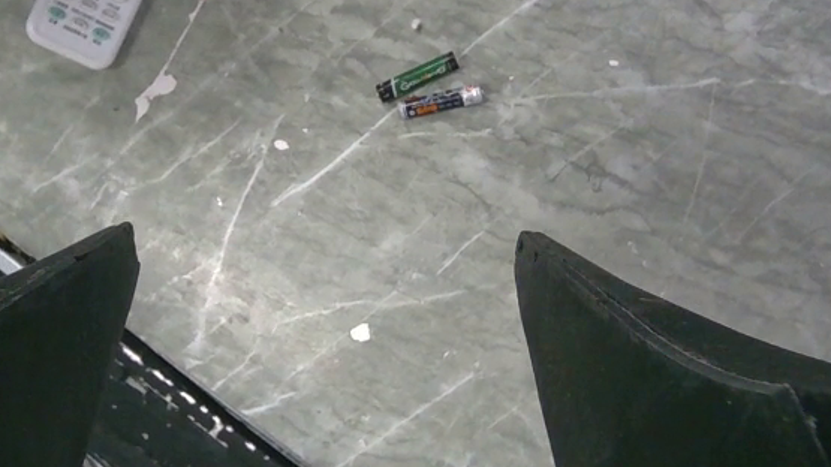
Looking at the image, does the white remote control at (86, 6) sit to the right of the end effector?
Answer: no
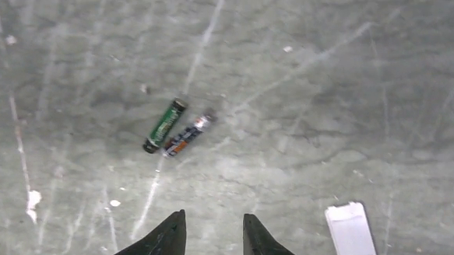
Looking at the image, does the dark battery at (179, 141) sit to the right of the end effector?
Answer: no
